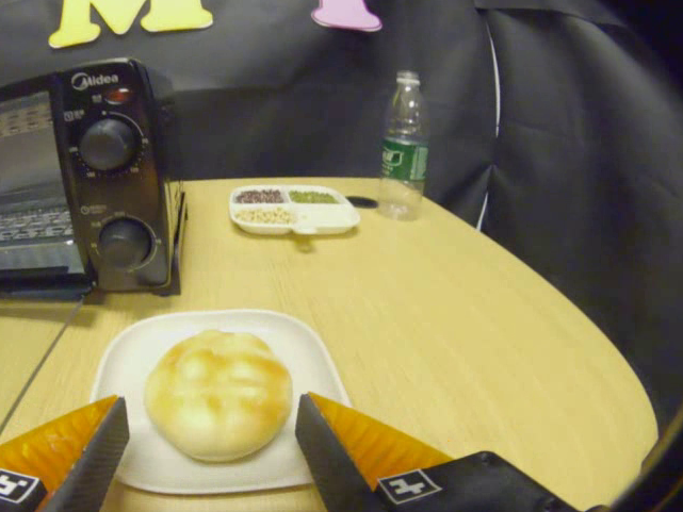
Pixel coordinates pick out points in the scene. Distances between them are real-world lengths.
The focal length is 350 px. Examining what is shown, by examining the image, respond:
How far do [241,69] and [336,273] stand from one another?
540 millimetres

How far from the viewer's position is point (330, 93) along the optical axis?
0.67 metres

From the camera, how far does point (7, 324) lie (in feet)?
0.55

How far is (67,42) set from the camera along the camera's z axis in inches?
15.28

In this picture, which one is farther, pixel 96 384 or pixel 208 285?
pixel 208 285

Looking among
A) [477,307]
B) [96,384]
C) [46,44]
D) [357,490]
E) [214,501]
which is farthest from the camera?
[46,44]

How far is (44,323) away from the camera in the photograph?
0.595 feet

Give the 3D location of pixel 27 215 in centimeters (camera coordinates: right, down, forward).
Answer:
(-33.2, -5.8, 25.1)

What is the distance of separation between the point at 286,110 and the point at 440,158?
0.42 metres

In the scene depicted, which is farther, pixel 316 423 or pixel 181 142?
pixel 181 142

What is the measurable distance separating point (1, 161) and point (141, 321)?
34.9 cm

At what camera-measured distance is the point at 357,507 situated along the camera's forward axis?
7.2 cm

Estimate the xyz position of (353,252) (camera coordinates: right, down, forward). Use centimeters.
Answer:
(1.3, -0.4, 36.7)

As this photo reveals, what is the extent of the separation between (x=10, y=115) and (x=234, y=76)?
19.37 inches

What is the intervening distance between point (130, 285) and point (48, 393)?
0.12 metres

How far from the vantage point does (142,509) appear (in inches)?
3.64

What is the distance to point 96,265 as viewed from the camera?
0.20m

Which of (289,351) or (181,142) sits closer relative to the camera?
(289,351)

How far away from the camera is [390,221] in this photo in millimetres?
467

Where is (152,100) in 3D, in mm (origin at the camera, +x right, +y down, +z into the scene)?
(-106, -113, 167)

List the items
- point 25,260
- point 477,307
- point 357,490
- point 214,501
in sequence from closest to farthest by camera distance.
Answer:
point 357,490 < point 214,501 < point 25,260 < point 477,307

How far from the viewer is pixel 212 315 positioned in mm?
224

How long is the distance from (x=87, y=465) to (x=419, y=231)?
44.1 cm
